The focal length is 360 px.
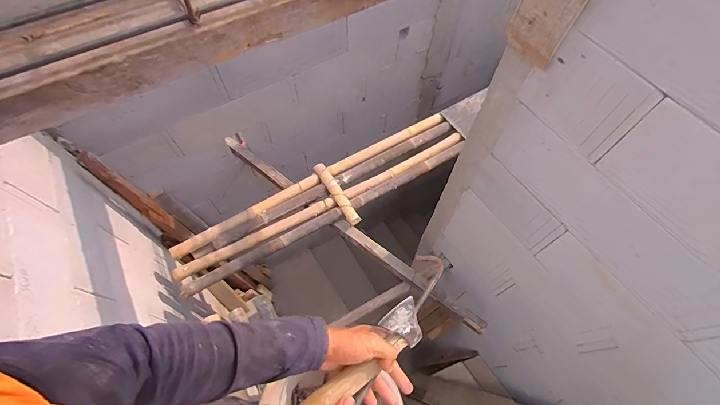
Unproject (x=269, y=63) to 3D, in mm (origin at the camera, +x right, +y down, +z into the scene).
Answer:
(-389, -602, 1563)

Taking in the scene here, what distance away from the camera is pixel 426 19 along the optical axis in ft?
6.190

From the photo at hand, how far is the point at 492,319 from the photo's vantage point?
1607mm

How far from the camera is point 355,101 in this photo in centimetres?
215.1

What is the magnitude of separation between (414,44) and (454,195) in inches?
43.67

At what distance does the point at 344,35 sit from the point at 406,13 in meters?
0.349

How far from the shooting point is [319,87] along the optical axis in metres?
1.902

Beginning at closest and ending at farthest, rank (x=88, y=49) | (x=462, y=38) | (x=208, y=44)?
(x=88, y=49), (x=208, y=44), (x=462, y=38)

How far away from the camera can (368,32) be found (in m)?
1.766

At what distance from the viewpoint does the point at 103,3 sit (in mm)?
328

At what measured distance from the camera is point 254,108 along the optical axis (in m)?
1.766

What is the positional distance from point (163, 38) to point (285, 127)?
1.739 meters

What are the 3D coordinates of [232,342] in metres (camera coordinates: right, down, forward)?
(-0.150, 0.165, 0.426)

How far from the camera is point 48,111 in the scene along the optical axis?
31.8 centimetres

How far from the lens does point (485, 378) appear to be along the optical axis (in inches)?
77.97

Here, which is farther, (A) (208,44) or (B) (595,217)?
(B) (595,217)

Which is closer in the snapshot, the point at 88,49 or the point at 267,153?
the point at 88,49

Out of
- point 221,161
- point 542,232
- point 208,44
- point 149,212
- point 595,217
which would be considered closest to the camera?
point 208,44

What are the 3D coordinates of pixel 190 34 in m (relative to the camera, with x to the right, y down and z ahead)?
(-0.155, -0.153, 0.330)

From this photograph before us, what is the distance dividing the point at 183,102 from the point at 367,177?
2.844ft

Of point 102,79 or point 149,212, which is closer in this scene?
point 102,79

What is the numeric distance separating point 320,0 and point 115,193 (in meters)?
1.579

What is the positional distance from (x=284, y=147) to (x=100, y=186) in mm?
938
